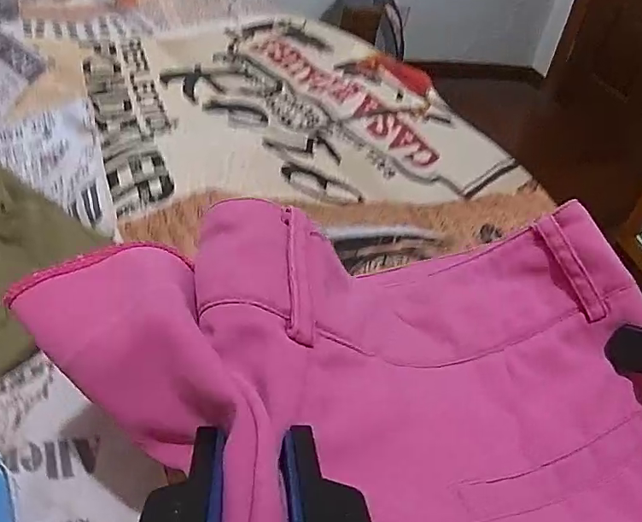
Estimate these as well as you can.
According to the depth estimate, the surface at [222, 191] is 0.33 meters from the camera.
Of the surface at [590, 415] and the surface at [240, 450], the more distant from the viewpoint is the surface at [590, 415].
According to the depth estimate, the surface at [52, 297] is 0.13 meters from the camera.
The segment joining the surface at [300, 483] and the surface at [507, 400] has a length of 0.12 meters.
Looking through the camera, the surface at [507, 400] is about 0.18 meters away.
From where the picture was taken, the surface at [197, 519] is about 0.08 meters away.
